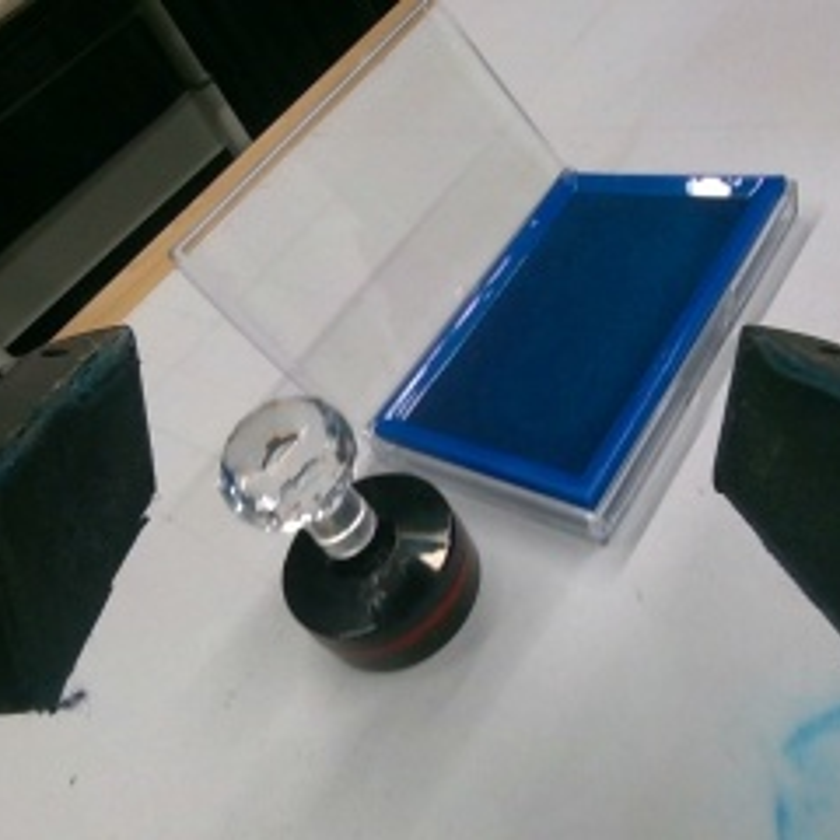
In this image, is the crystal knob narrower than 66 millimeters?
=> Yes
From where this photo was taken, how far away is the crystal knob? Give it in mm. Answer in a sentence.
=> The distance from the camera to the crystal knob is 172 millimeters.
